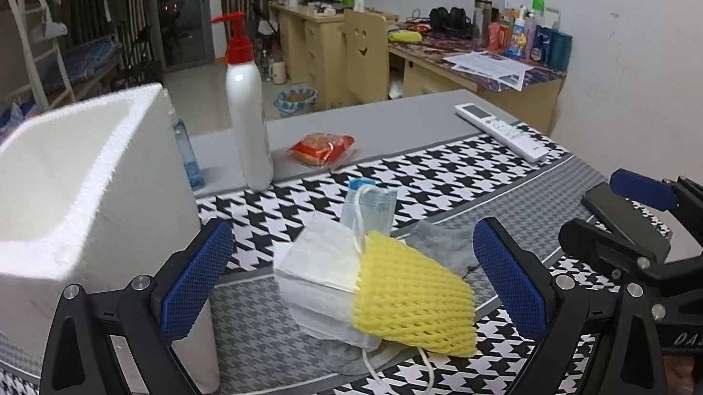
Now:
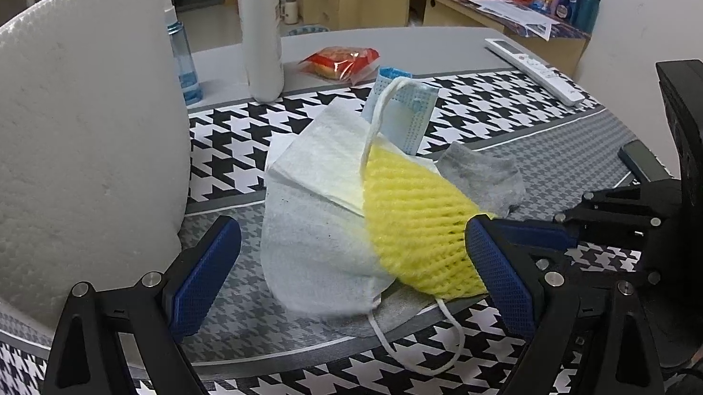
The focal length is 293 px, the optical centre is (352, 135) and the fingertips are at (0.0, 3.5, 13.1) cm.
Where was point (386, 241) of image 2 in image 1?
[370, 309]
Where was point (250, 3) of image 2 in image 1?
[239, 113]
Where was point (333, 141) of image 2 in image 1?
[322, 241]
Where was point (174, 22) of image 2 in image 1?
[177, 122]
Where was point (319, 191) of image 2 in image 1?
[316, 280]
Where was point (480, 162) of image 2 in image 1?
[443, 234]
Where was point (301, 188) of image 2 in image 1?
[302, 279]
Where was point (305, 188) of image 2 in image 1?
[305, 279]
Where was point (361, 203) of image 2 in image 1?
[349, 284]
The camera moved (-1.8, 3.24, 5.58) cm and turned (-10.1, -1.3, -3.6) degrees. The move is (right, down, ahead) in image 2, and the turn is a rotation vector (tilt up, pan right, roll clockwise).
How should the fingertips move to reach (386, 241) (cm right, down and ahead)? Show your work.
In image 1: (370, 309)
Lens distortion: too large to triangulate
Depth ≈ 12.6 cm
Right of the camera ≈ 1.5 cm
Down from the camera ≈ 4.8 cm
Offset = (right, down, depth) - fingertips = (1.5, 4.8, 12.6) - (0.0, 3.5, 13.1) = (1.5, 1.3, -0.5) cm
Is that point where the fingertips would close? maybe
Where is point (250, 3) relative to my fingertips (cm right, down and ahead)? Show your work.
In image 1: (239, 113)
Lens distortion: too large to triangulate
Depth ≈ 21.7 cm
Right of the camera ≈ -8.6 cm
Down from the camera ≈ -11.1 cm
Offset = (right, down, depth) - fingertips = (-8.6, -11.1, 21.7) - (0.0, 3.5, 13.1) = (-8.6, -14.6, 8.6) cm
Is that point where the fingertips would close? no
